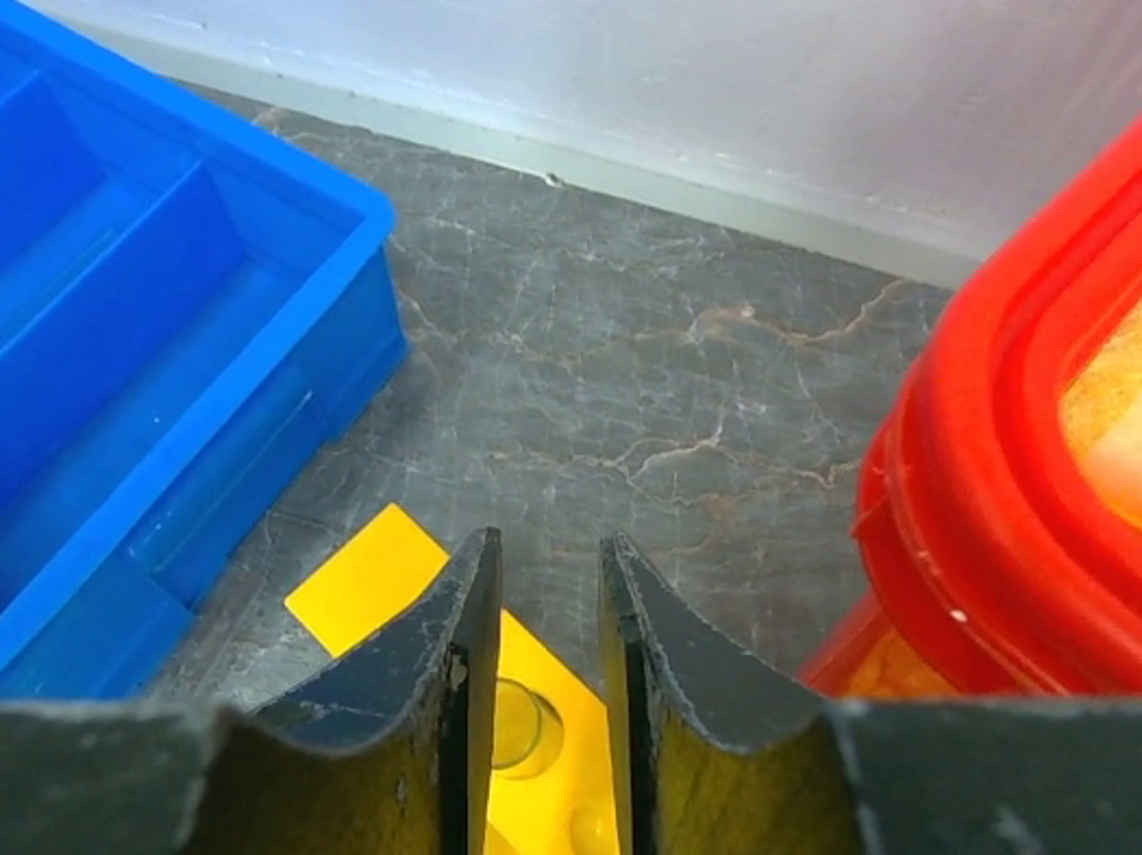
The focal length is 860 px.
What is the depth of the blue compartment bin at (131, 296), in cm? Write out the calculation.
Actual size ≈ 21.6 cm
Edge pixels: (137, 68), (137, 686)
Apparent size = 686 - 68 = 618 px
Distance from the camera = focal length · actual size / apparent size = 860 · 21.6 / 618 = 30.1 cm
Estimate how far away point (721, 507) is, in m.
0.33
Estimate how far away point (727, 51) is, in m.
0.36
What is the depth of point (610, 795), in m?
0.20
